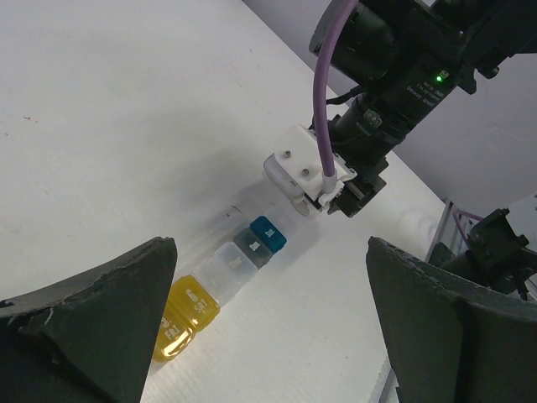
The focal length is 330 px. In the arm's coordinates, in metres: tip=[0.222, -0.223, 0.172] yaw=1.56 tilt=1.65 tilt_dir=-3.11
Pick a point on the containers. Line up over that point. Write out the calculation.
Containers: at (231, 273)
Where the gripper would land: (176, 342)
Error right in the image ≈ 0.034 m
Error up in the image ≈ 0.067 m
Image right, in the arm's axes = (cos(yaw), sin(yaw)) = (cos(1.56), sin(1.56)) = (0.011, 1.000)
Image up, in the arm's axes = (-sin(yaw), cos(yaw)) = (-1.000, 0.011)
Move = error right * image right + error up * image up = 0.034 * (0.011, 1.000) + 0.067 * (-1.000, 0.011) = (-0.067, 0.035) m
New position = tip + move = (0.222, -0.223) + (-0.067, 0.035) = (0.155, -0.188) m
Distance to move = sqrt((-0.067)^2 + 0.035^2) = 0.076 m
Already lined up (within 0.02 m)? 0.076 >= 0.02, so no
